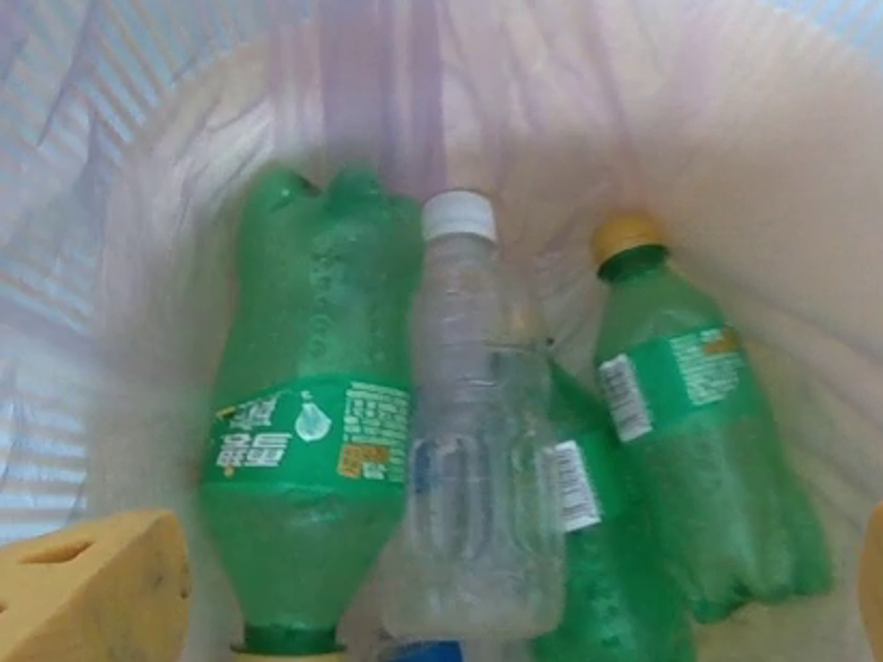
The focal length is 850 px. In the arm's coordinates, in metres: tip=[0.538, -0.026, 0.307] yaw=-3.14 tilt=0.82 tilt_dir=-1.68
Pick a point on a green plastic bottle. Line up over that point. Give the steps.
Green plastic bottle: at (304, 478)
Going straight down, the gripper lands at: (459, 555)
Offset right in the image ≈ -0.045 m
Offset up in the image ≈ 0.020 m
Image right, in the arm's axes = (cos(yaw), sin(yaw)) = (cos(-3.14), sin(-3.14)) = (-1.000, -0.002)
Image up, in the arm's axes = (-sin(yaw), cos(yaw)) = (0.002, -1.000)
Move = offset right · image right + offset up · image up = -0.045 · (-1.000, -0.002) + 0.020 · (0.002, -1.000) = (0.045, -0.020) m
Target = tip + move = (0.538, -0.026) + (0.045, -0.020) = (0.583, -0.046) m
Length of the move = √(0.045² + (-0.020)²) = 0.049 m
Lined up already (within 0.02 m)? 0.049 ≥ 0.02, so no
